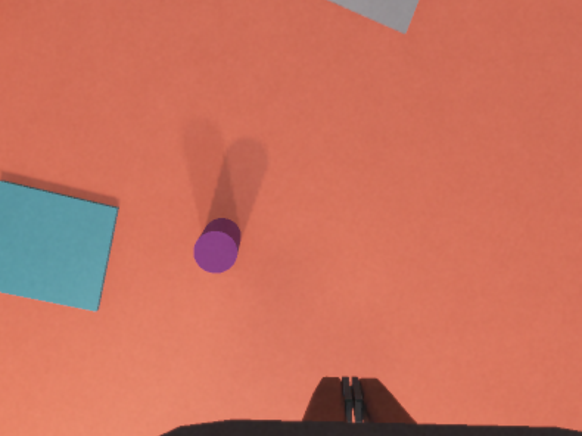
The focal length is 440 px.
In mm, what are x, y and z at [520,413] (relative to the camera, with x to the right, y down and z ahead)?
(157, 133, 297)

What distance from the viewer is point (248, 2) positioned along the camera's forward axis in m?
0.239

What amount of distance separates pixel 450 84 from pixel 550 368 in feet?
0.659

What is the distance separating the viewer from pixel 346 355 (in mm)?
282

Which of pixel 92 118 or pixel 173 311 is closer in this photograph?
pixel 92 118

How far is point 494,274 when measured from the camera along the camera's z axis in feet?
0.909

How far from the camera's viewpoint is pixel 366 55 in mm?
248

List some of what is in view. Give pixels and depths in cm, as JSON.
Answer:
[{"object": "tile", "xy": [49, 246], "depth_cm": 25.4}, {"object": "cylinder", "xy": [217, 246], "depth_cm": 22.7}]

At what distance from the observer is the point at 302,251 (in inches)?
10.51

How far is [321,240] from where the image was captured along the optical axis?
0.266 metres

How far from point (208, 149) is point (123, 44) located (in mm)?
70

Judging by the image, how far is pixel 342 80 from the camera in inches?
9.83

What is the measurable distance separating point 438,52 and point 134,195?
192 mm

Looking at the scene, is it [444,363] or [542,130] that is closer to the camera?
[542,130]

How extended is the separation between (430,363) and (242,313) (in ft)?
0.417

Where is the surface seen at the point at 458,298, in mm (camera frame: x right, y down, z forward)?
(107, 51, 279)

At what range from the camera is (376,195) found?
26.3 centimetres
